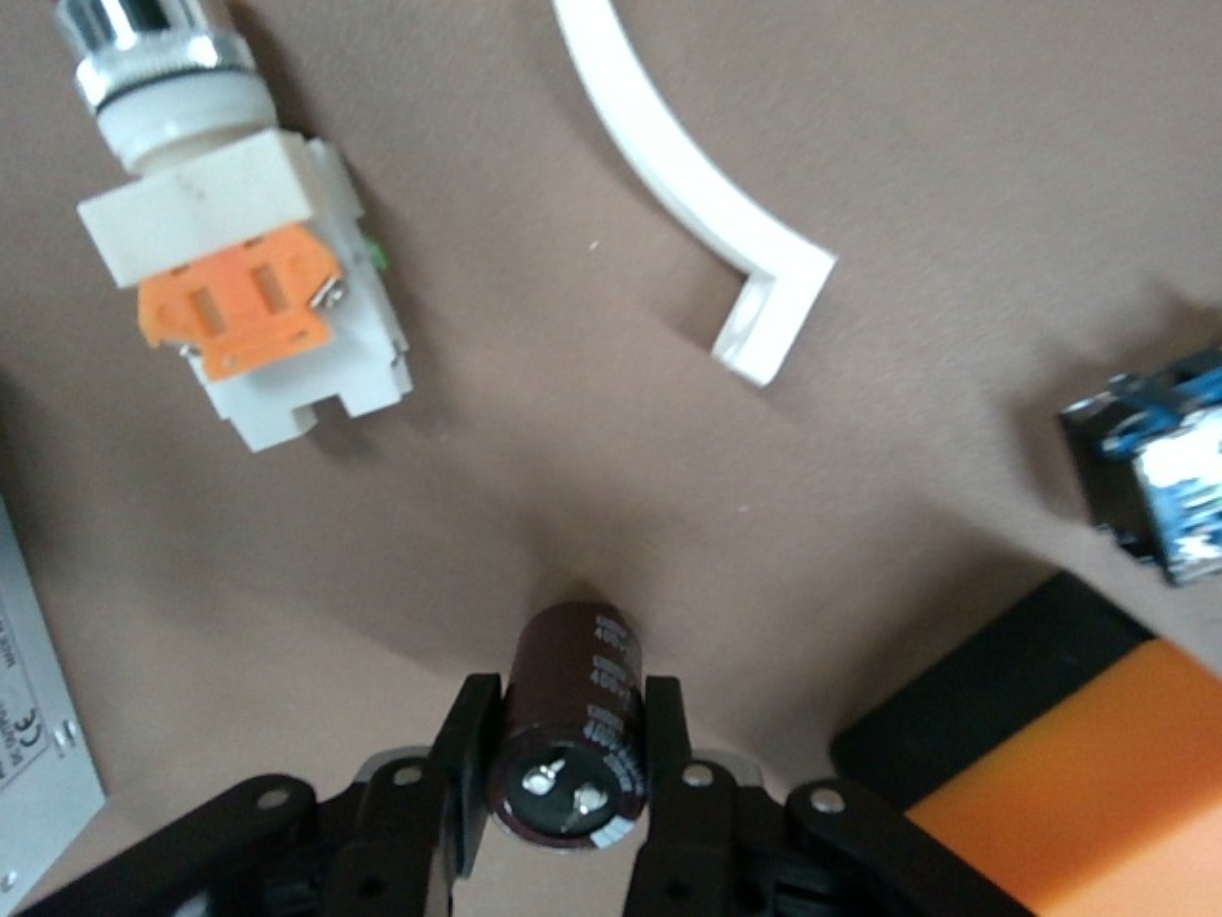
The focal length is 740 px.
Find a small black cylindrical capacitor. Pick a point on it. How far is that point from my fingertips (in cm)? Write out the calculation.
Where the fingertips would meet: at (570, 746), depth ≈ 16.4 cm
Small black cylindrical capacitor: at (566, 778), depth ≈ 13.4 cm
Ahead = object depth − fingertip depth = 13.4 − 16.4 = -3.0 cm
Right of the fingertips ≈ 0.1 cm
Down from the fingertips ≈ -0.6 cm
Total distance = √(ahead² + right² + down²) = √((-3.0)² + 0.1² + (-0.6)²) = 3.1 cm
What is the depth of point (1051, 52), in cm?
14.1
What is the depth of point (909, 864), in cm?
9.6
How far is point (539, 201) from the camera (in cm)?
14.8
